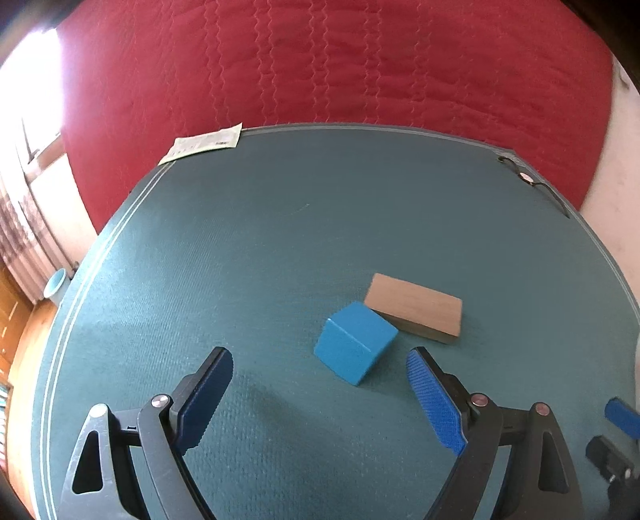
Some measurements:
### For this image, is the point at (x=309, y=264) less than 9 inches away from the camera? Answer in JSON.
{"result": true}

### Straight-line distance, the point at (x=360, y=356) to the point at (x=468, y=285) (inches)? Round it. Answer in JSON.
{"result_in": 4}

### Depth of the point at (x=195, y=247) from the viewer (inches)? Round it. Answer in JSON.
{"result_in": 7}

### Which one's further back, the point at (x=468, y=285) or the point at (x=397, y=234)? Answer in JSON.
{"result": "point at (x=397, y=234)"}

### Camera-to-point at (x=360, y=356) range (inches)? Round it. Answer in JSON.
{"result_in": 4}

